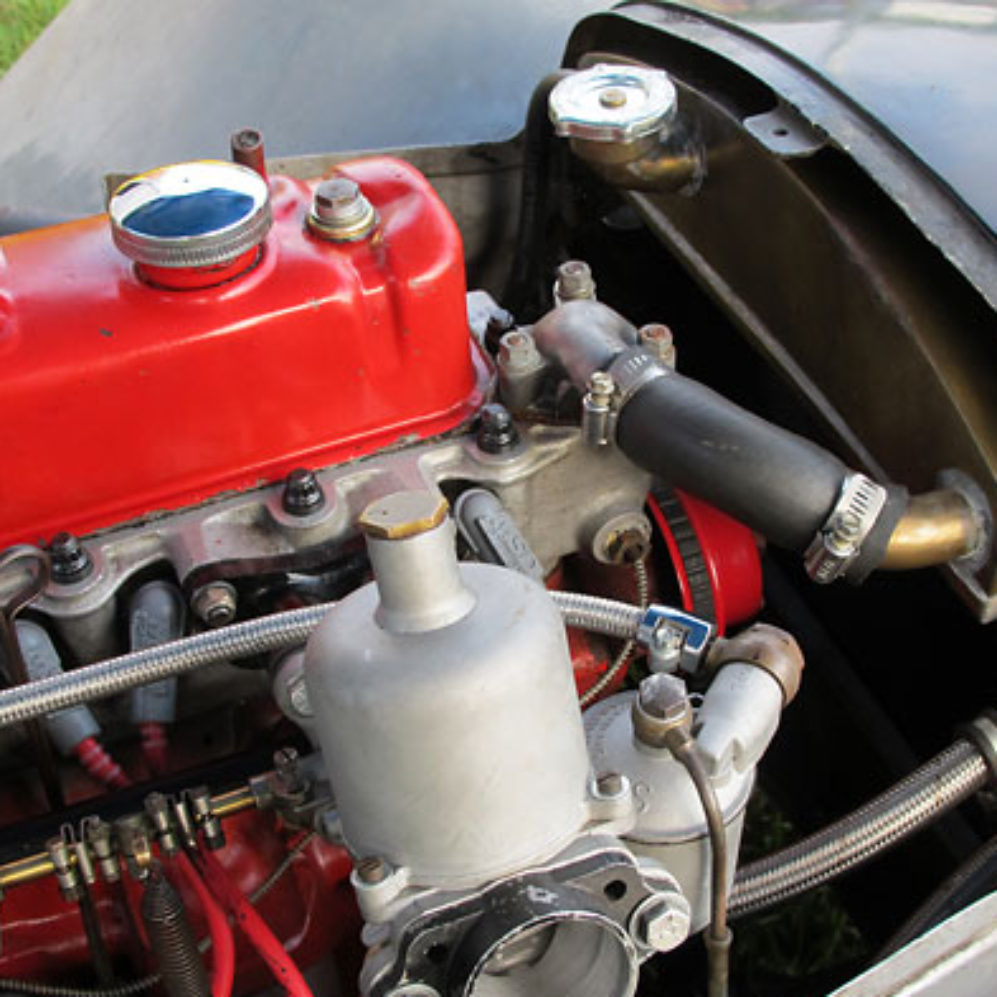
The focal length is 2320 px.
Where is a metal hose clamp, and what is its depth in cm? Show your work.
Pixel: (846, 528)
Edges: (815, 579), (873, 480)
Size in the image = √((873 − 815)² + (579 − 480)²) = 115 px
Physical size ≈ 3.6 cm
Distance = focal length × physical size / size in the image = 2320 × 3.6 / 115 = 72.6 cm
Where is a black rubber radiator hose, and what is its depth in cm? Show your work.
Pixel: (711, 437)
Edges: (539, 320), (884, 554)
Size in the image = √((884 − 539)² + (554 − 320)²) = 417 px
Physical size ≈ 13.5 cm
Distance = focal length × physical size / size in the image = 2320 × 13.5 / 417 = 75.1 cm
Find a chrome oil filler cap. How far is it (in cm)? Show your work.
Pixel: (191, 216)
Edges: (110, 224), (270, 206)
Size in the image = √((270 − 110)² + (224 − 206)²) = 161 px
Physical size ≈ 5.3 cm
Distance = focal length × physical size / size in the image = 2320 × 5.3 / 161 = 76.4 cm
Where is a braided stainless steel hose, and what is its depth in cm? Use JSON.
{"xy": [143, 676], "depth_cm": 72.2}
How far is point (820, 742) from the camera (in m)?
0.932
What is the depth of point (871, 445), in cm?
80.5
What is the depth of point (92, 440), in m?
0.772
